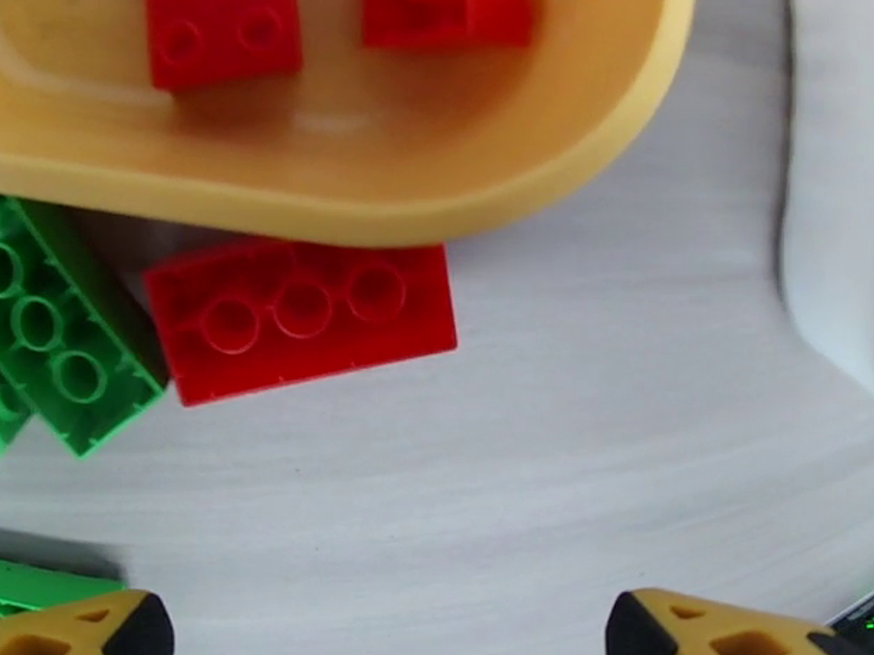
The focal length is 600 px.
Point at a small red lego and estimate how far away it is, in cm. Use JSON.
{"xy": [253, 316], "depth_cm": 12.4}
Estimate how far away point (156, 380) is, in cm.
12.5
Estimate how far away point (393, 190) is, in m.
0.083
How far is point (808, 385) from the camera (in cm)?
18.2
